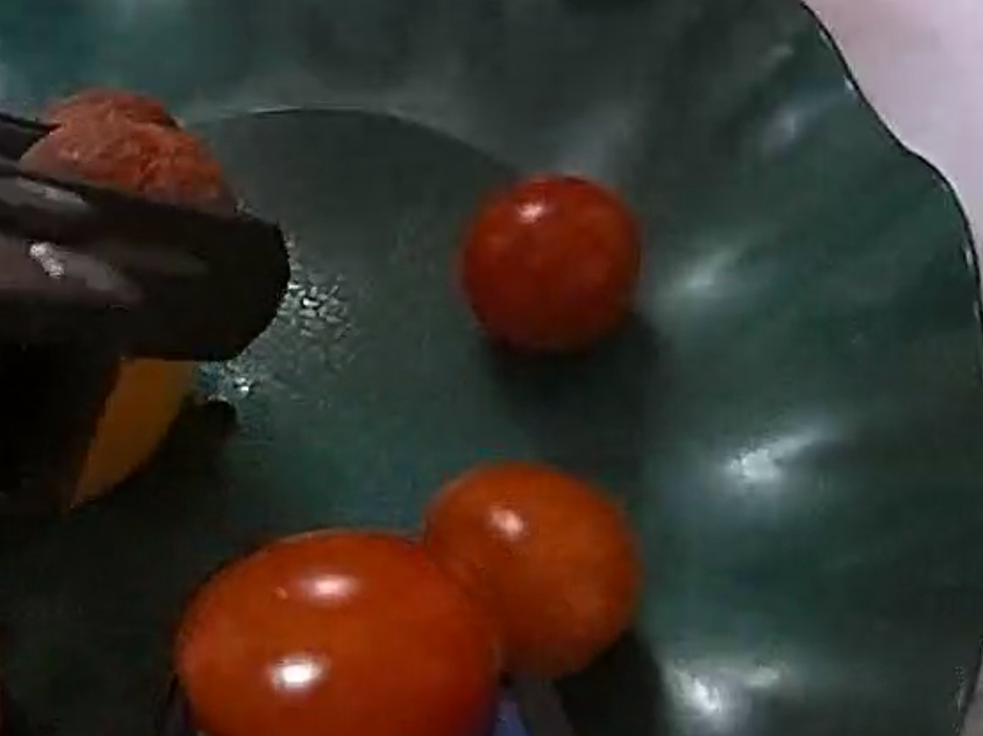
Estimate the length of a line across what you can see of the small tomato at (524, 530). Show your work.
Actual size ≈ 2.9 cm
Endpoints: (479, 465), (608, 648)
Size in pixels = √((608 - 479)² + (648 - 465)²) = 224 px
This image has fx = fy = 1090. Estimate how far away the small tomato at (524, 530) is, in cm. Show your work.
Distance = focal length × actual size / size in pixels = 1090 × 2.9 / 224 = 14.1 cm
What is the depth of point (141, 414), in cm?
15.5
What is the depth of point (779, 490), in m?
0.144
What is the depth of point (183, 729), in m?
0.113
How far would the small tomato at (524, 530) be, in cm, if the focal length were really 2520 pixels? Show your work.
Distance = focal length × actual size / size in pixels = 2520 × 2.9 / 224 = 32.6 cm
